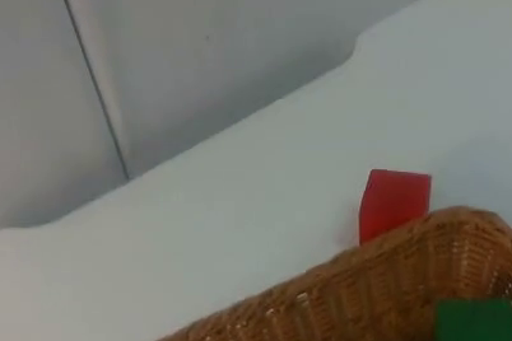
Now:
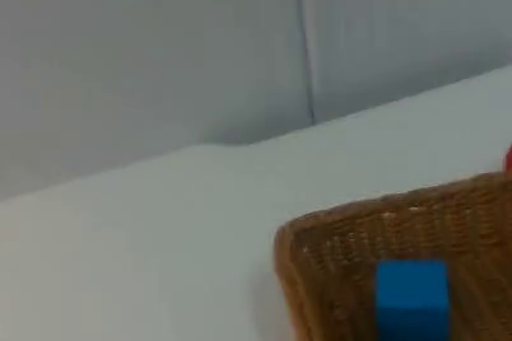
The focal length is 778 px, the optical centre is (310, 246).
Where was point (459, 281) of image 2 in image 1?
out of view
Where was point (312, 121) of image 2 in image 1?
[125, 175]
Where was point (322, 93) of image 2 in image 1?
[130, 140]
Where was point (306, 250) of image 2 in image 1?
out of view
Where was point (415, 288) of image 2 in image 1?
out of view
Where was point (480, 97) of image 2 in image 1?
[312, 116]
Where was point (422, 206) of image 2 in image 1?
[278, 308]
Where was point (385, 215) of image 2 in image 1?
[237, 328]
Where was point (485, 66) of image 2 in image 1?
[309, 69]
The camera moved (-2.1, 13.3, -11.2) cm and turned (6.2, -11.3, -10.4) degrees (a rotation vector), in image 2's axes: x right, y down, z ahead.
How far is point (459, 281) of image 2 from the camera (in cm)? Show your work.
Match in image 1: out of view, so can't triangulate
Depth ≈ 61.7 cm
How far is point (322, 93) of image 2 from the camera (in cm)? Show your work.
Match in image 1: (130, 140)
Lens distortion: small
Corrected for the turn = (130, 140) rotated by (-6.2, 11.3, 10.4) degrees = (301, 210)
Disparity in y = 210 - 93 = 117 px
Pixels from centre = 210 - 246 = -36 px
Depth = (focal length × move down - pixels from centre × move ahead) / disparity = (778 × 13.3 - (-36) × (-11.2)) / 117 = (10347.4 - 403.2) / 117 = 9944.2 / 117 = 85.0 cm
